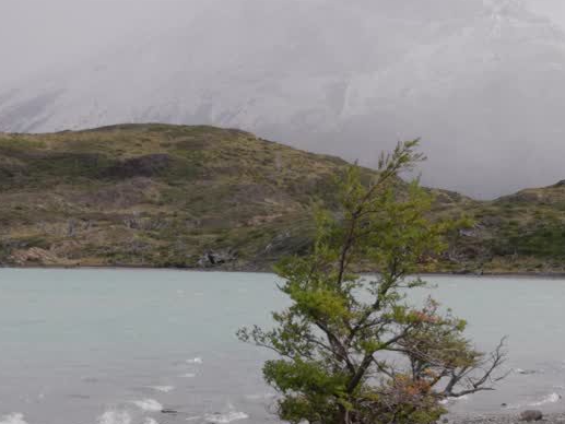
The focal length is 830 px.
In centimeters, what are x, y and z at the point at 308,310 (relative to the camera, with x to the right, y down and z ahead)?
(36, 128, 1066)

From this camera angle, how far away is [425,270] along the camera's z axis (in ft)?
37.4

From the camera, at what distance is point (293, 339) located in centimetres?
1122

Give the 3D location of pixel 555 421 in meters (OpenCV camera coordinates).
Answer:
(8.14, 6.27, 23.63)

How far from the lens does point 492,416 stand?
986 inches

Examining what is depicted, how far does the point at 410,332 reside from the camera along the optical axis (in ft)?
35.4

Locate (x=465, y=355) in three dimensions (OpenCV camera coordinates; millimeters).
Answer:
(2386, 1885, 10522)

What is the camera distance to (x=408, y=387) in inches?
406

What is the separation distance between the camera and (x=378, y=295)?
33.9 feet

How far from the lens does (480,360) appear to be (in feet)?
40.4

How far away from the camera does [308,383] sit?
35.7 ft

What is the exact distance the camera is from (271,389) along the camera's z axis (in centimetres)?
3206
